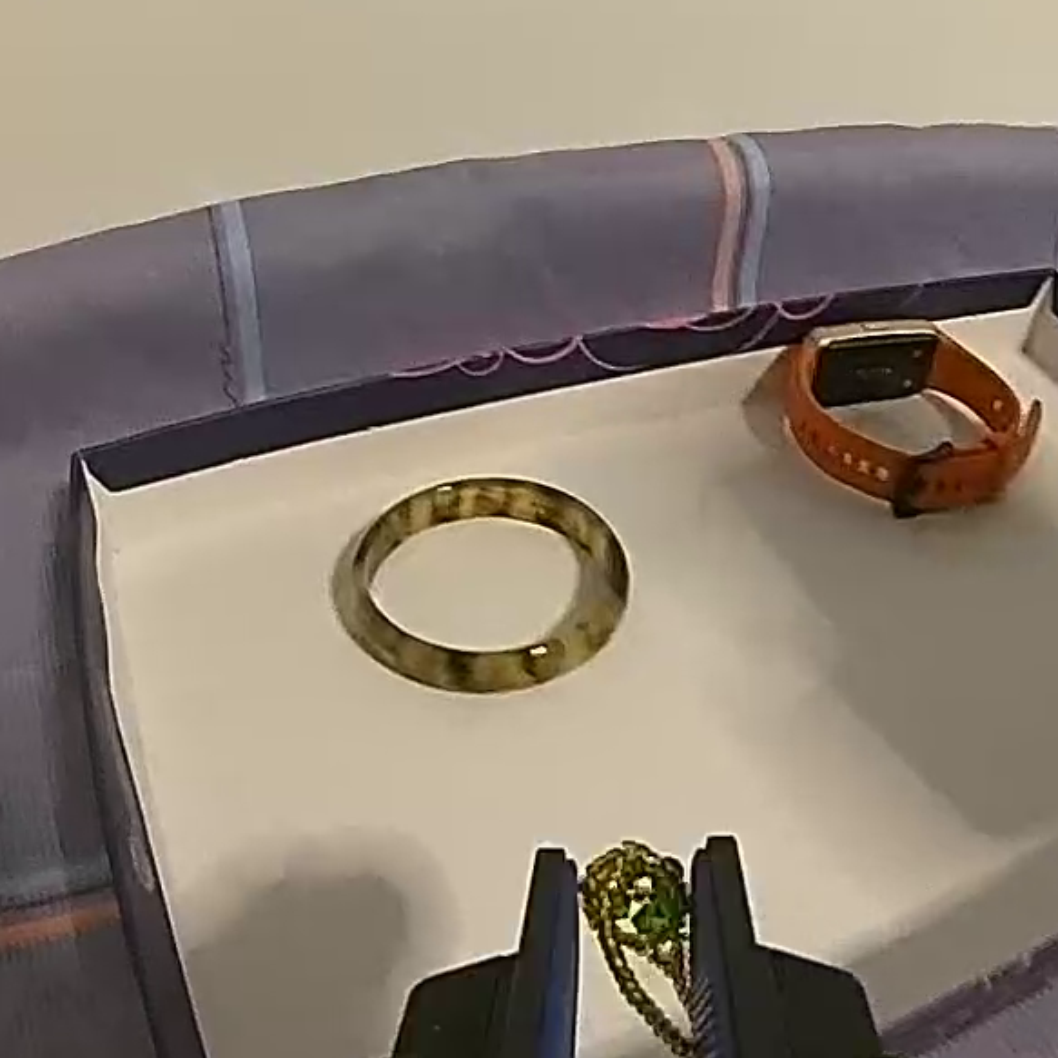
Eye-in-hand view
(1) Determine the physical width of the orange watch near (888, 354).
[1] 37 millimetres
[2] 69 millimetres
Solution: [2]
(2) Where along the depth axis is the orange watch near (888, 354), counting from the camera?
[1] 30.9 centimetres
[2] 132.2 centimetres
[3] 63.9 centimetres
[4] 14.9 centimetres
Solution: [1]
